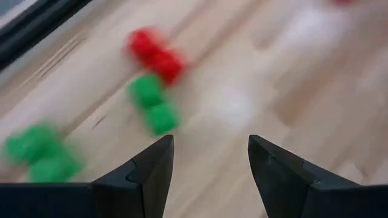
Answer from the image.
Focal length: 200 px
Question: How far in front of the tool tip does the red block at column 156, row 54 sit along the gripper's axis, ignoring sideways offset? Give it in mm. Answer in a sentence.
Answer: The red block at column 156, row 54 lies ahead of the gripper tips, along the gripper axis, by 115 mm.

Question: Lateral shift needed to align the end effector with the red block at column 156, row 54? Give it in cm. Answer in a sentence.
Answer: Measured sideways from the fingers, the position of the red block at column 156, row 54 is 5.1 cm to the left.

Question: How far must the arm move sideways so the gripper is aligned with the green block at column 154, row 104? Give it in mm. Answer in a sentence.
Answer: The side offset from the fingertips to the green block at column 154, row 104 works out to 52 mm to the left.

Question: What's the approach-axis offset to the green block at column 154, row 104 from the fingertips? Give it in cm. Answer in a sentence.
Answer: Ignoring sideways offset, the green block at column 154, row 104 is ahead of the fingertips along the gripper's axis by 9.1 cm.

